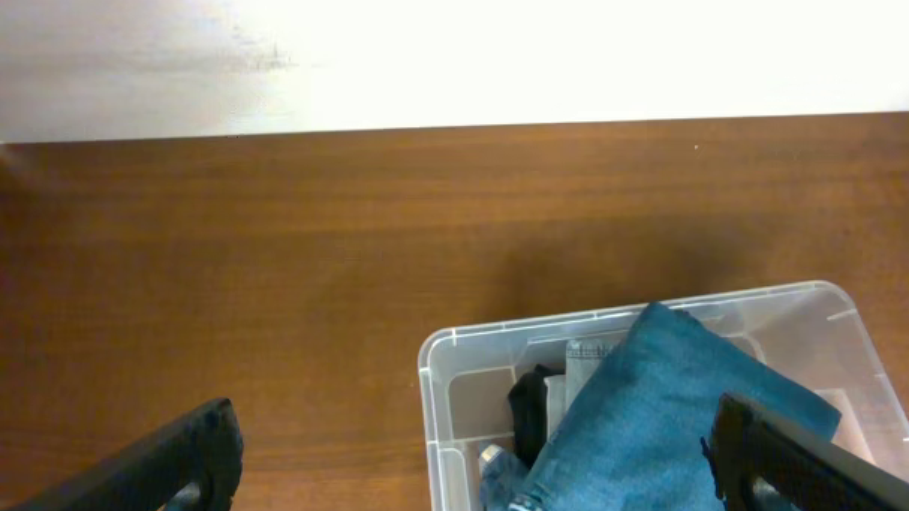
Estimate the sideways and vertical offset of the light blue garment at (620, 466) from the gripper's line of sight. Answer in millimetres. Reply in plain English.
107 millimetres right and 240 millimetres down to line up with the light blue garment at (620, 466).
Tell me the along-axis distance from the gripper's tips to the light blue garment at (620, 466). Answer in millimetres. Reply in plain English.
Around 190 millimetres forward.
